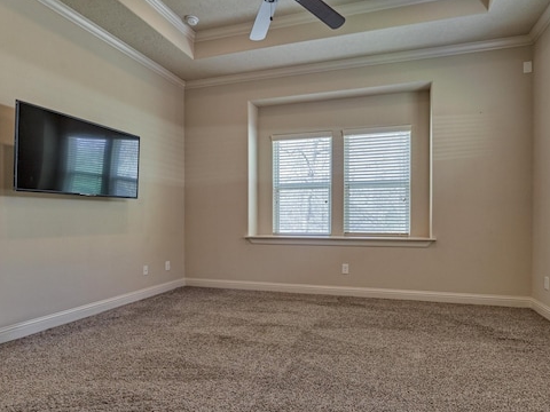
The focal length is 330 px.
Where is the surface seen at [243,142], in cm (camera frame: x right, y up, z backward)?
(-40, 84, -450)

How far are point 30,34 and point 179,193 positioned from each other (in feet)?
7.25

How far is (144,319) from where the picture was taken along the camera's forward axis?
3.22m

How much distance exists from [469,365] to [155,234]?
3642mm

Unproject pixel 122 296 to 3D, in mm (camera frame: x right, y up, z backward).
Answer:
(-1664, -1013, -3756)

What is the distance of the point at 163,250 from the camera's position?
14.4 ft

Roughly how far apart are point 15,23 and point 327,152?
3144mm

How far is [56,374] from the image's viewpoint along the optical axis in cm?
213

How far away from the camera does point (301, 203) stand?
4390 millimetres

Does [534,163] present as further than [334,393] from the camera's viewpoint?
Yes

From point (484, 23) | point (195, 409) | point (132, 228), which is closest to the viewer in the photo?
point (195, 409)

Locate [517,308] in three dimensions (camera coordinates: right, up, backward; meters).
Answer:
(2.56, -1.08, -3.15)

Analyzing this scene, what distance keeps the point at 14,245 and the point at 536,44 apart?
5.14 metres

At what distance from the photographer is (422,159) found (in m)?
3.81

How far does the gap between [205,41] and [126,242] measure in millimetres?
2489

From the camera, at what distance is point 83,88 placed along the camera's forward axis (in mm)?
3432

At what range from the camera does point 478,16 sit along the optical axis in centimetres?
296

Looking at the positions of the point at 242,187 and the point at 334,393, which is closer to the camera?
the point at 334,393

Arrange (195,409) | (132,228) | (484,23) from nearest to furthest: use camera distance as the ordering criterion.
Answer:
(195,409)
(484,23)
(132,228)

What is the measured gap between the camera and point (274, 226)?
453cm

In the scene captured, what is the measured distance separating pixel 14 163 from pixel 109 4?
161 centimetres

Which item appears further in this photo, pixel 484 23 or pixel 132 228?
pixel 132 228

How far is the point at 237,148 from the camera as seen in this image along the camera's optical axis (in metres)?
4.52
